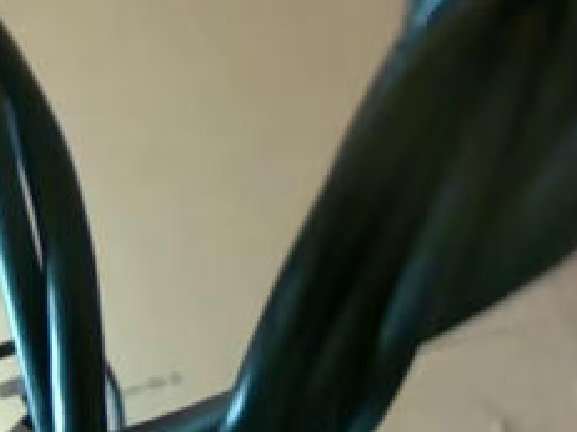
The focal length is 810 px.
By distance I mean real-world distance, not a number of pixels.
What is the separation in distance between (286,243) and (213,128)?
162mm

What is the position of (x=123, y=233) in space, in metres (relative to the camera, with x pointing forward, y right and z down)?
(0.971, -0.200, 0.021)

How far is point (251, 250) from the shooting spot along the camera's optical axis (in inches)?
38.55

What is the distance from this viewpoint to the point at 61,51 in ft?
3.22

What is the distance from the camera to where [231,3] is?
99.8cm

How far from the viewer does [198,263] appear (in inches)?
38.35

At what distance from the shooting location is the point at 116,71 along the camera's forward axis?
0.98 meters

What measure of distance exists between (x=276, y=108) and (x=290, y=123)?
0.03m

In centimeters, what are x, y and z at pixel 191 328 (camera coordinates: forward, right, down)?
(96.8, -11.7, 13.4)

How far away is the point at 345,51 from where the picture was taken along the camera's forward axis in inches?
39.55

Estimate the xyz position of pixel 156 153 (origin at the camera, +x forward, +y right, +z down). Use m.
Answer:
(0.979, -0.161, -0.076)

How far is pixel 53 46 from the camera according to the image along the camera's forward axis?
0.98 meters

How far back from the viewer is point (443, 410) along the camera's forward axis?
975mm

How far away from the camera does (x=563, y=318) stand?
3.225ft
